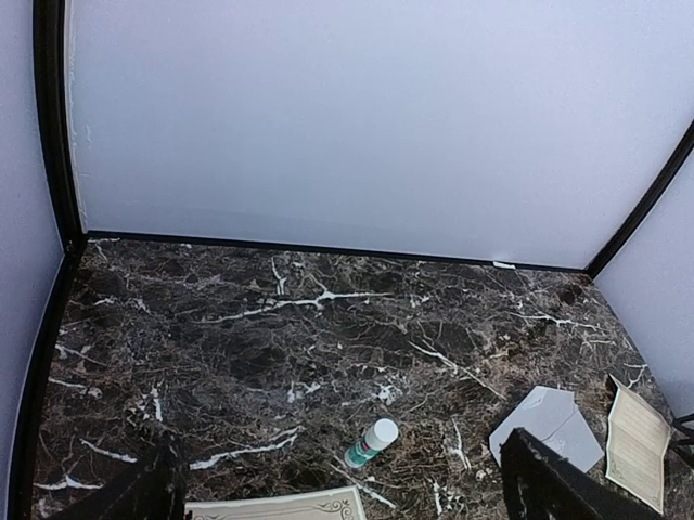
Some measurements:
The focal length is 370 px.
(1) Is the spot at [25, 283] in front of the spot at [128, 483], as seen from the camera?
A: Yes B: No
Solution: B: No
(2) From the camera, how far is the spot at [158, 140]?
A: 16.7 in B: 27.9 in
Solution: A: 16.7 in
(3) What's the z-distance of the spot at [369, 482] from the camera?
A: 13.6 in B: 6.6 in
Solution: A: 13.6 in
(4) Check whether the distance from the camera to the spot at [242, 85] is below 7 in.
A: Yes B: No
Solution: B: No
(5) I need to know which of the spot at [282, 430] and the spot at [627, 330] is farther from the camera.
A: the spot at [627, 330] B: the spot at [282, 430]
Solution: A: the spot at [627, 330]
